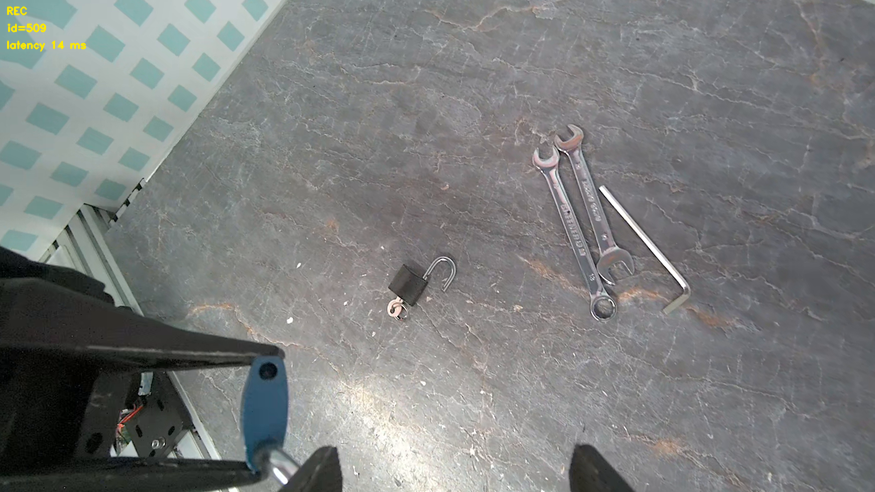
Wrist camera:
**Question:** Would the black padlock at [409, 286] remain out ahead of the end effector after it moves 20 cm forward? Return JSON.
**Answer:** {"answer": true}

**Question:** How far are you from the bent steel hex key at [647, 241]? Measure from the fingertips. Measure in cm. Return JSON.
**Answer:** {"answer_cm": 27.0}

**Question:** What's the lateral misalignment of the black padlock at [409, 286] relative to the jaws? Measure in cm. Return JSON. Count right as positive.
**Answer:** {"right_cm": -4.3}

